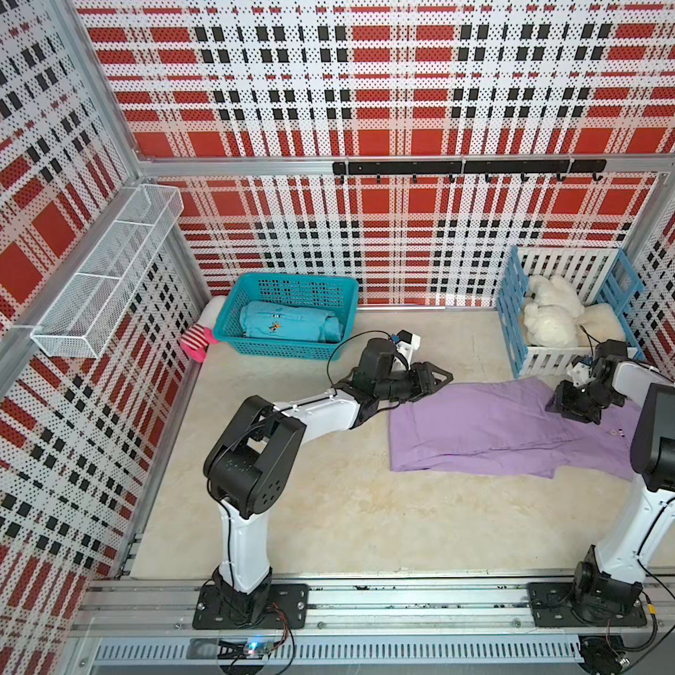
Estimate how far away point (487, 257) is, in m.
1.164
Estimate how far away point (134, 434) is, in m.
0.926
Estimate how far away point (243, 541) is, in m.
0.569
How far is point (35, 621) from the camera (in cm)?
66.0
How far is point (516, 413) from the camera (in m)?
0.998
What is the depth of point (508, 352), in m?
1.126
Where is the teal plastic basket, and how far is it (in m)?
(297, 316), 1.097 m
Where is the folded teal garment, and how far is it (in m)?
(259, 320), 1.100 m
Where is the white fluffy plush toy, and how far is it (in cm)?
(554, 307), 101.8 cm
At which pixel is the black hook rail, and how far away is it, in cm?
(562, 167), 90.0 cm
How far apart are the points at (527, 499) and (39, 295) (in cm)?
98.1
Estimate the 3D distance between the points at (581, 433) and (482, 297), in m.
0.497
